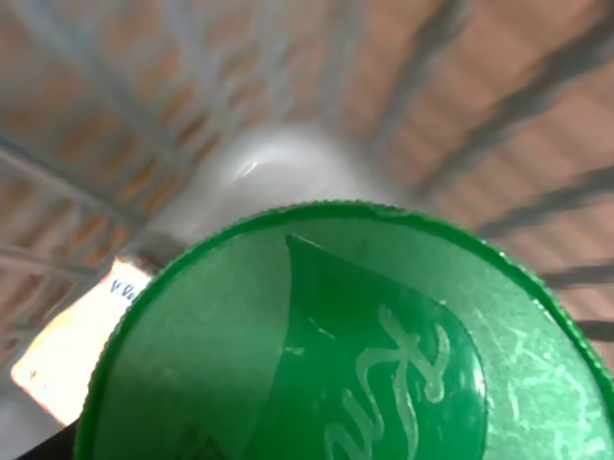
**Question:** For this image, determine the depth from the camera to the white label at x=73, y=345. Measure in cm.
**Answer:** ~21 centimetres

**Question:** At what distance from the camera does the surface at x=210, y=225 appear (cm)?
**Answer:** ~23 centimetres

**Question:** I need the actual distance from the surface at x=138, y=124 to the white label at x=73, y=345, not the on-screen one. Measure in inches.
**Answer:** ~5 inches

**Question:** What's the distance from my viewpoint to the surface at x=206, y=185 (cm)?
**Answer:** ~23 centimetres

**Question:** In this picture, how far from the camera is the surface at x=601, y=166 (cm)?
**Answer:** ~12 centimetres

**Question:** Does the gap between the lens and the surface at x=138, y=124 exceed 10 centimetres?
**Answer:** yes

